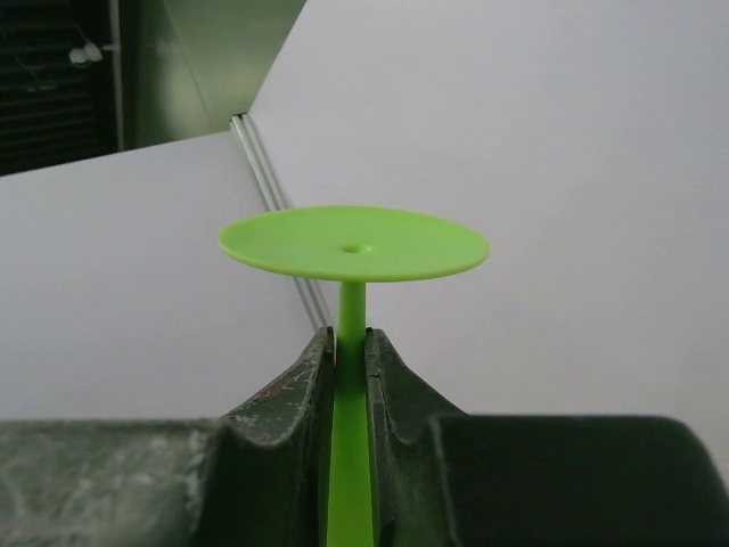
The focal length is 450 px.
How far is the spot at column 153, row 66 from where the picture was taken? I'd estimate 195.0 centimetres.
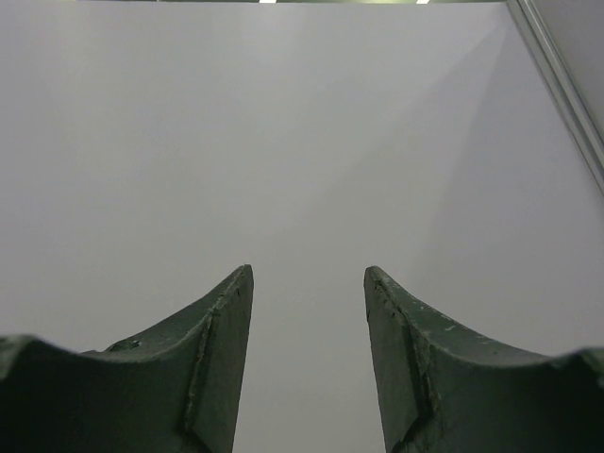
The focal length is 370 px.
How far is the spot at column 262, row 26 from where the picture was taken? I'd estimate 51.3 centimetres.
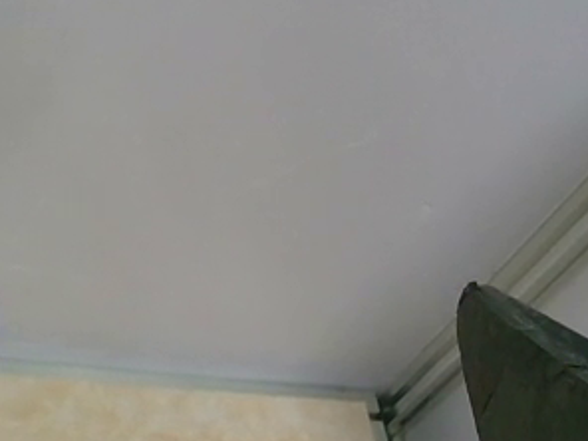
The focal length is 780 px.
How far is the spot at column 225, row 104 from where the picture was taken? I'd estimate 45.6 centimetres.
